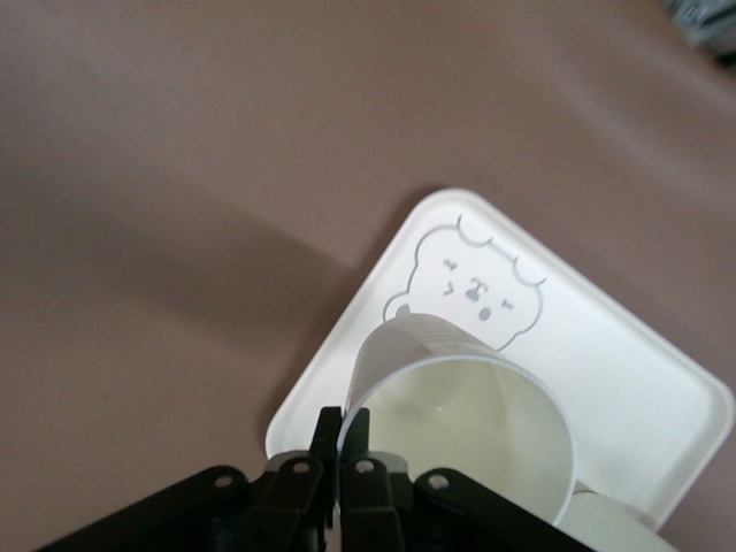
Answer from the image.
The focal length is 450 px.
distance camera to the point at column 625, row 91	295 mm
the point at column 625, row 91–the point at column 207, row 414 distance	346 mm
further back: the point at column 160, row 514 or the point at column 543, row 354	The point at column 543, row 354
farther from lens, the point at column 382, row 516 or the point at column 416, row 321	The point at column 416, row 321
the point at column 416, row 321 distance from the point at column 543, row 354	135 mm
